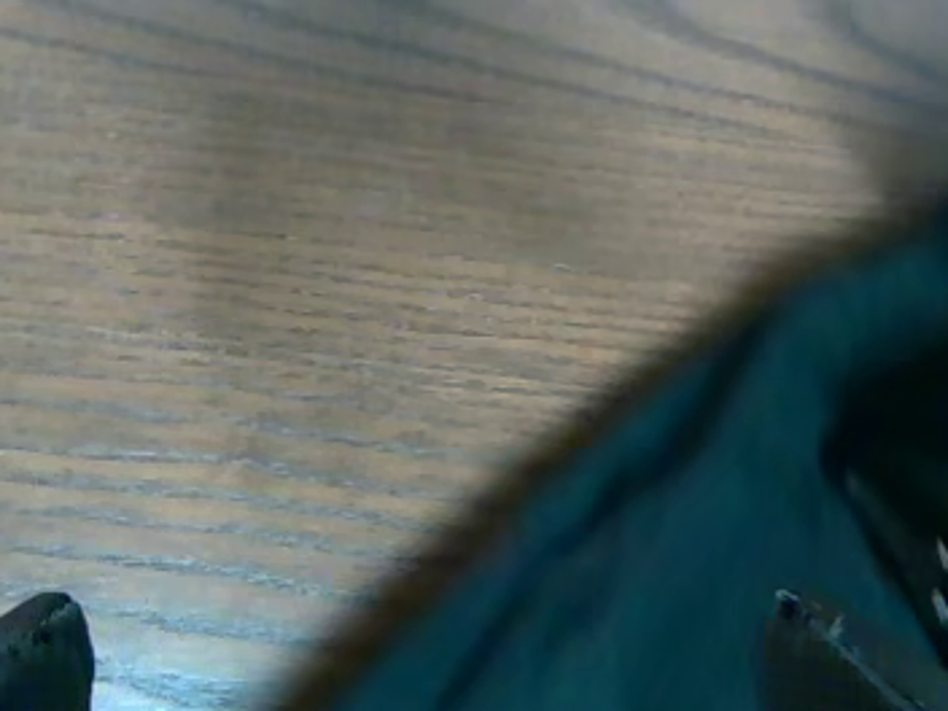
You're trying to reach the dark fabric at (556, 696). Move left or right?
right
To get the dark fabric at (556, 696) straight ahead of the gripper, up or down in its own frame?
down
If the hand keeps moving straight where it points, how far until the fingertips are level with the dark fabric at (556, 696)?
117 millimeters
